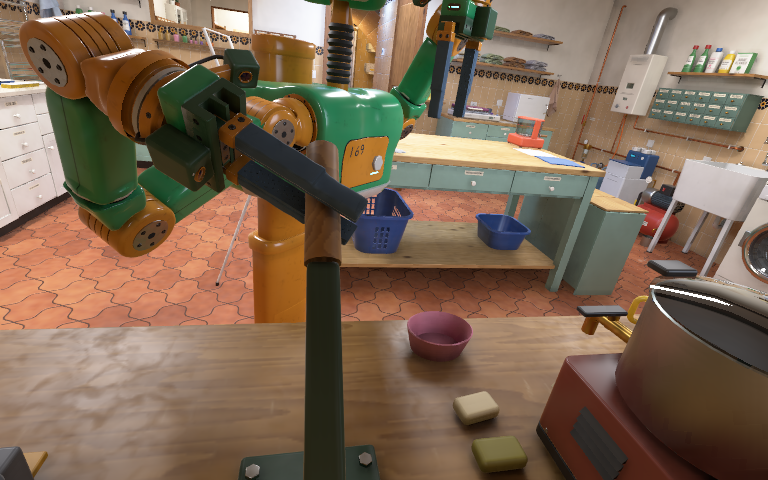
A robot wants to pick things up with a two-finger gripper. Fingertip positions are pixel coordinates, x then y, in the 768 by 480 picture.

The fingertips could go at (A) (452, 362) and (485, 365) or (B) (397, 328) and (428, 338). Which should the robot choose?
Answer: B

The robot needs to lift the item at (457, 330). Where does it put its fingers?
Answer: [[405, 330], [452, 364]]

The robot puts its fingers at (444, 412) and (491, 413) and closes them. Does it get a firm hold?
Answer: No

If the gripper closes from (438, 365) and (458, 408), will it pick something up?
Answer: No

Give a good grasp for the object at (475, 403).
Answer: [[462, 389], [490, 436]]

